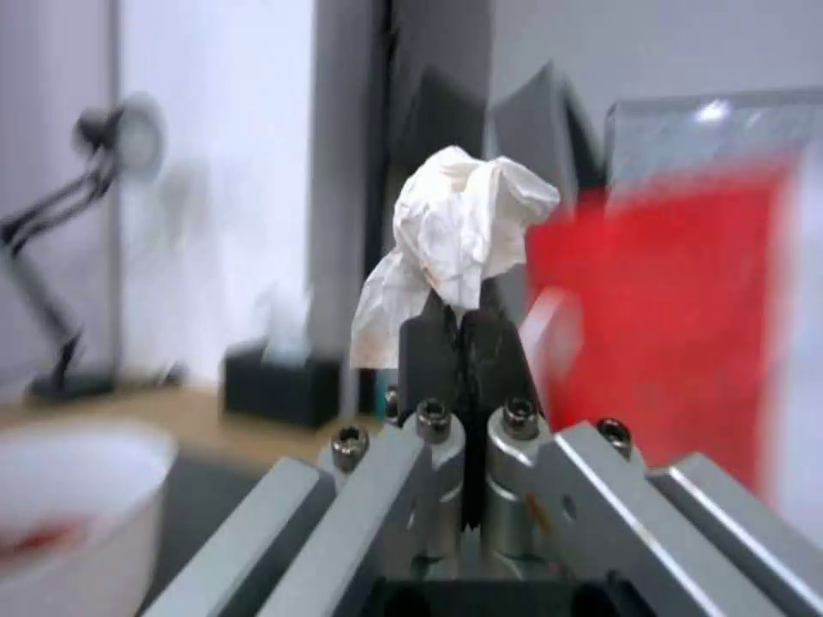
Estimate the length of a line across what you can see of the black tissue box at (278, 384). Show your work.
Physical size ≈ 22.0 cm
Edges: (223, 374), (339, 395)
Apparent size = √((339 − 223)² + (395 − 374)²) = 118 px
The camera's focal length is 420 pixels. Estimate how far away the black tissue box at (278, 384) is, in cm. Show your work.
Distance from the camera = focal length × physical size ÷ apparent size = 420 × 22.0 ÷ 118 = 78.3 cm
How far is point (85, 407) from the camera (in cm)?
80.5
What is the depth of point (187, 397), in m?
0.900
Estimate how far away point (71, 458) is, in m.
0.446
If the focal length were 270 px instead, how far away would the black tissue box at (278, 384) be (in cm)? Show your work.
Distance from the camera = focal length × physical size ÷ apparent size = 270 × 22.0 ÷ 118 = 50.3 cm
